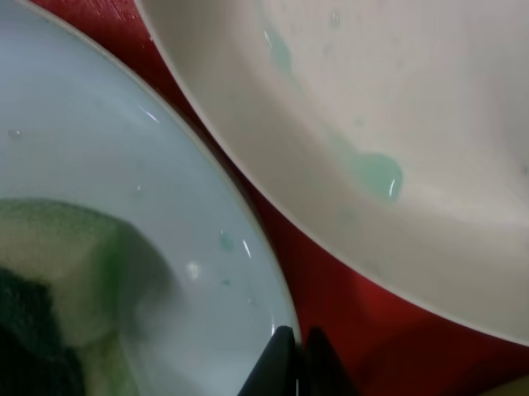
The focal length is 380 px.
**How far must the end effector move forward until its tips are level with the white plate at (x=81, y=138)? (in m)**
0.026 m along the approach axis.

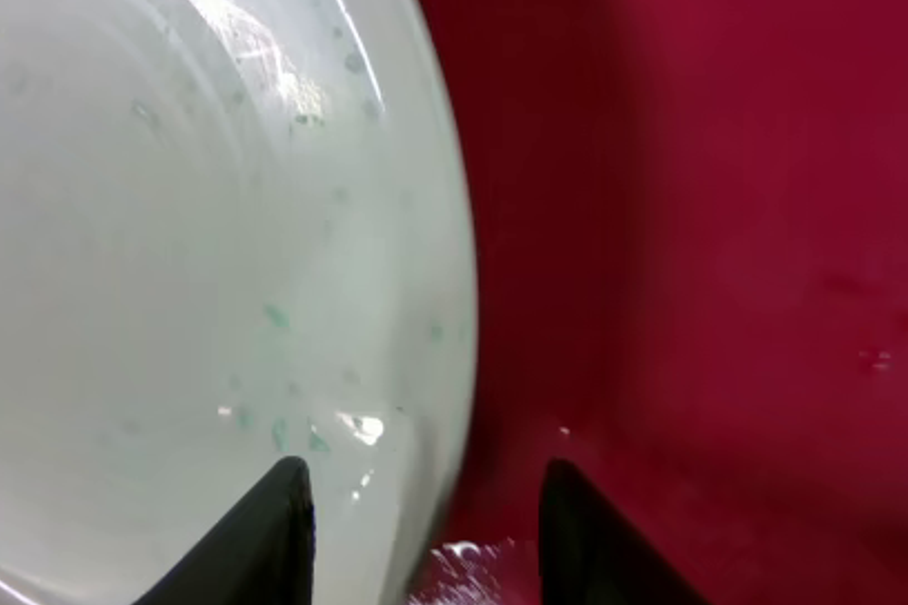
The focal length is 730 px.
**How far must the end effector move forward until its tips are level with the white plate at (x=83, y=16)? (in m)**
0.054 m along the approach axis.

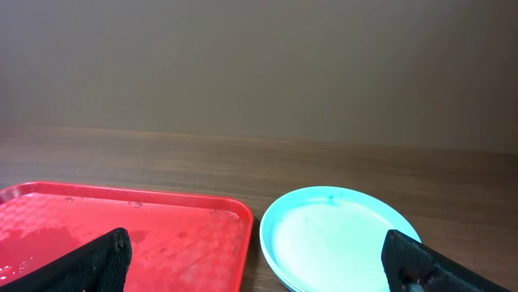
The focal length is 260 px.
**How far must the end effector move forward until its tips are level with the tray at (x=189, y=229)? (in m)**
0.203 m along the approach axis.

